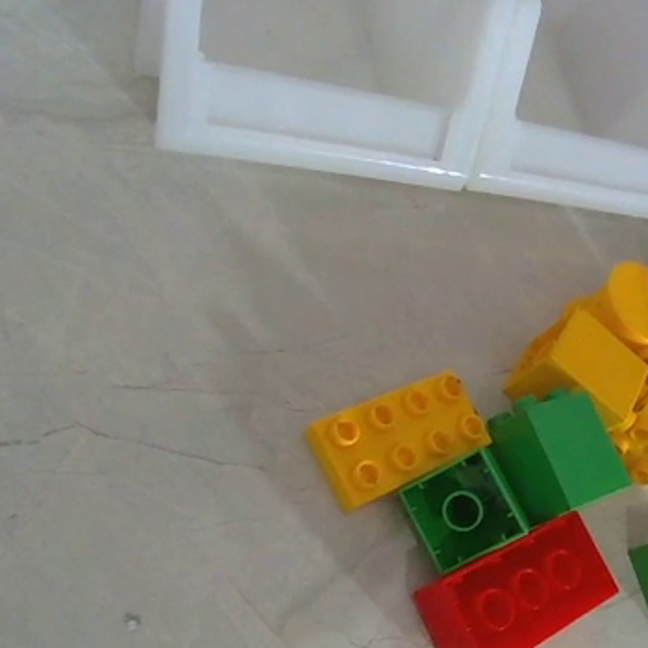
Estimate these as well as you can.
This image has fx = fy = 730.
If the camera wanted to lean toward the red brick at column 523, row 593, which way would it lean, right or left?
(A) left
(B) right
(B)

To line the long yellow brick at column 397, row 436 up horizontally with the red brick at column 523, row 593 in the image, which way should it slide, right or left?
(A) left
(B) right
(B)

